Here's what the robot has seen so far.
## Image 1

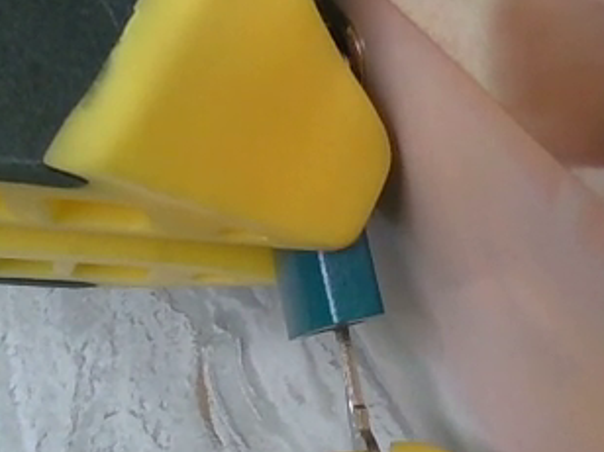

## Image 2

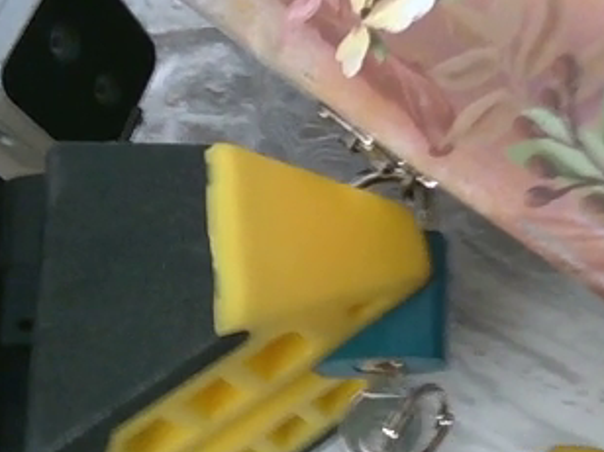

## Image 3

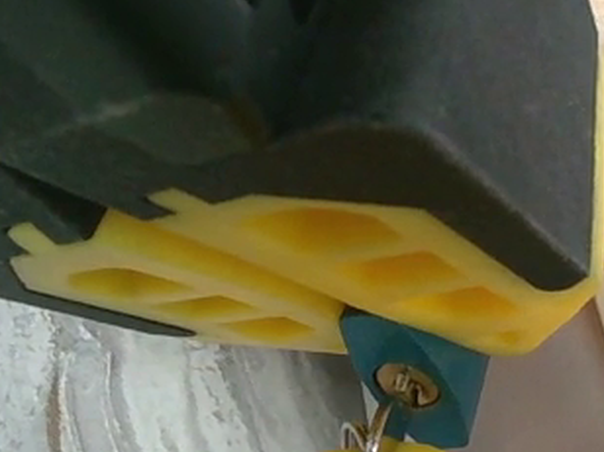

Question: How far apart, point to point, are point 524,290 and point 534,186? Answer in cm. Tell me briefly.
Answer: Estimated: 1.4 centimetres.

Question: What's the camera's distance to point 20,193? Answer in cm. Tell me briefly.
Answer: Somewhere near 6.7 centimetres.

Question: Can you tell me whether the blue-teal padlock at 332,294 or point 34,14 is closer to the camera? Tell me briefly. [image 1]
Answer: I'd say point 34,14.

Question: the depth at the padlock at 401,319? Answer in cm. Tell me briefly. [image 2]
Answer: Its depth is about 13.0 centimetres.

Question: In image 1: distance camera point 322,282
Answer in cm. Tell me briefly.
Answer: Depth: 10.6 centimetres.

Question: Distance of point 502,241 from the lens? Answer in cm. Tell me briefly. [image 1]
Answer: Approximately 8.9 centimetres.

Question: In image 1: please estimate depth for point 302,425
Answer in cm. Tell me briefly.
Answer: 18.8 centimetres or so.

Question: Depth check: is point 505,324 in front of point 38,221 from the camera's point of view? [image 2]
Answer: No.

